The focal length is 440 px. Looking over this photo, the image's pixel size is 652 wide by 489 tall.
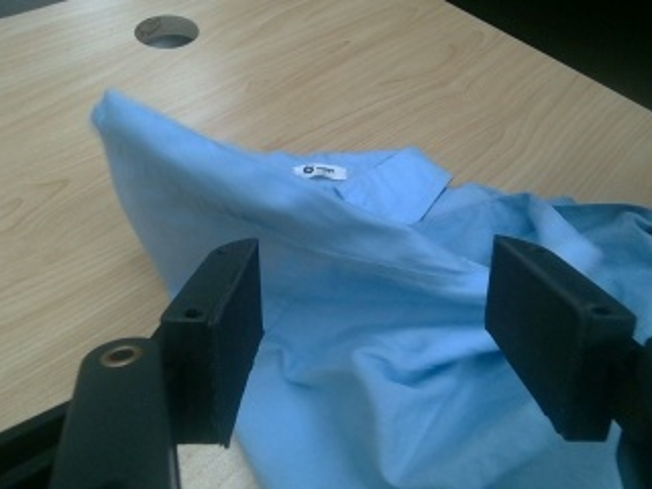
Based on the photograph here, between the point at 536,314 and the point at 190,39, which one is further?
the point at 190,39

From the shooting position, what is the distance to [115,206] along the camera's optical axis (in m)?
0.25

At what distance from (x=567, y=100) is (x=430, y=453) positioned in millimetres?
314

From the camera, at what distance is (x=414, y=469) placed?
0.17 meters

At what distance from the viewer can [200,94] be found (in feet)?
1.03

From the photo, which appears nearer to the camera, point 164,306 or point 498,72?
point 164,306

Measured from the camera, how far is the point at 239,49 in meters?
0.35

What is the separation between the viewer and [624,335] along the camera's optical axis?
69 mm

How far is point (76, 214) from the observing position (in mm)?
243

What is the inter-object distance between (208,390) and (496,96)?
34.9cm

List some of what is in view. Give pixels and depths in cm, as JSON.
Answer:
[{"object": "shirt", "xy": [357, 327], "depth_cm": 19.5}]

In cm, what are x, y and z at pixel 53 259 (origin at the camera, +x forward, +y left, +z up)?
(22.6, 13.9, -0.8)

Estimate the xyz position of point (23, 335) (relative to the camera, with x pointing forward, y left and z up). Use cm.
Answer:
(20.2, 13.9, -4.2)

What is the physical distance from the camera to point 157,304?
0.22 meters

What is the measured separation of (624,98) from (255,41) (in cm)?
31.3

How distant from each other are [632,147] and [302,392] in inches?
12.27

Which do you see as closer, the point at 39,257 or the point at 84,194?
the point at 39,257

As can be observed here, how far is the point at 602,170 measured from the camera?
1.023ft
